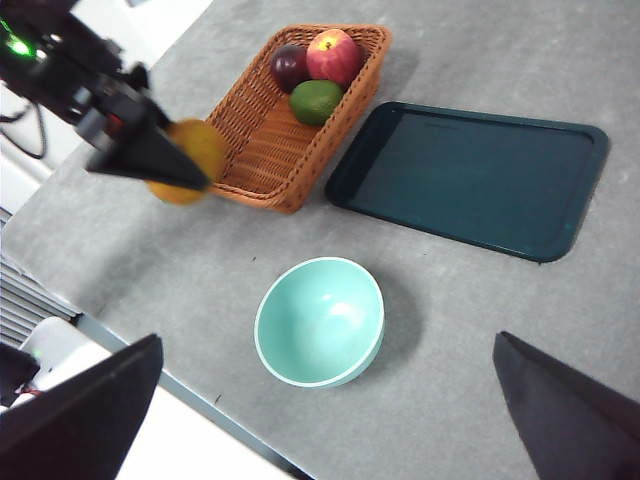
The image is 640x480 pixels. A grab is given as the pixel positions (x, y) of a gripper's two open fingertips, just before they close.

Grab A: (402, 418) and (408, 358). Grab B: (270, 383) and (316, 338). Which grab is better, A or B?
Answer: B

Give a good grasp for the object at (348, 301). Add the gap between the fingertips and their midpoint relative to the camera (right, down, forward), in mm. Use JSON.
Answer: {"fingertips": [[252, 322], [328, 324]], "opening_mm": 81, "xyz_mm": [-37, 81, 430]}

